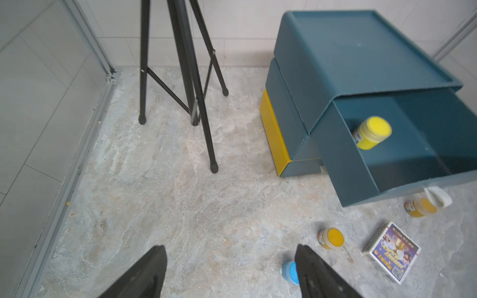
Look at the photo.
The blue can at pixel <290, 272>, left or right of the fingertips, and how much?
9.7 cm right, roughly.
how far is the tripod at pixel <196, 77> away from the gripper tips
Close to 23.7 cm.
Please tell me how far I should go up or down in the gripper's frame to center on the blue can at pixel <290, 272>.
Estimate: 19.5 cm down.
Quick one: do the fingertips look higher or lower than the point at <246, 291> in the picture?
The fingertips are higher in the picture.
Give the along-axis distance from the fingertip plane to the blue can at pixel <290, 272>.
Something like 10.1 cm.
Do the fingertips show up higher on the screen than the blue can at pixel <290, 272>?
Yes.
